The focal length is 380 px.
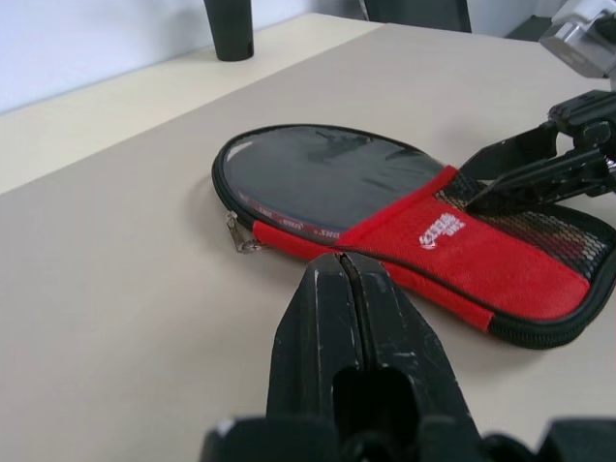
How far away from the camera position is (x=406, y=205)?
0.26 meters

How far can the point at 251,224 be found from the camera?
255mm

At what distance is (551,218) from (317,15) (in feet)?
2.46

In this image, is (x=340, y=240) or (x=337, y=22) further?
(x=337, y=22)

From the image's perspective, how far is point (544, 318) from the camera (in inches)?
7.69

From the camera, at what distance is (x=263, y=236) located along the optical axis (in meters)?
0.25

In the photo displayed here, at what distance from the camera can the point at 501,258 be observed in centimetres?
22.6

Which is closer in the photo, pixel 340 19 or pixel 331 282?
pixel 331 282

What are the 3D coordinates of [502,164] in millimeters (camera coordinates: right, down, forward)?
(149, -51, 293)

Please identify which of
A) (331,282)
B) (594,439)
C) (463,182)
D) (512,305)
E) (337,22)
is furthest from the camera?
(337,22)

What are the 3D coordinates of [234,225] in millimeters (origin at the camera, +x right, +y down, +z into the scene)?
(-52, -4, 273)

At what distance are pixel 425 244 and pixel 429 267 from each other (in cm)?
2.1

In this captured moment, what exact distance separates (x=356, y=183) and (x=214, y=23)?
0.46 meters

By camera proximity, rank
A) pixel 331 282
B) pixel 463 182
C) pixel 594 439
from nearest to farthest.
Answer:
pixel 594 439 < pixel 331 282 < pixel 463 182

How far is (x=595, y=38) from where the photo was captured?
0.22 m

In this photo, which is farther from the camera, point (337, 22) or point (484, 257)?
point (337, 22)

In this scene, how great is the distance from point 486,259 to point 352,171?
4.40 inches

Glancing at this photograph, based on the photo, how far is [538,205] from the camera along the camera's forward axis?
0.26 meters

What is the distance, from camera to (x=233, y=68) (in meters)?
0.58

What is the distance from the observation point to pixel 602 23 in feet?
0.71

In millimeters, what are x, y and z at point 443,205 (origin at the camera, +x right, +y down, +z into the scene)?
(93, -17, 264)

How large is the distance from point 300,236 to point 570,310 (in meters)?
0.15

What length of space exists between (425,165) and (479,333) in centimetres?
13.7
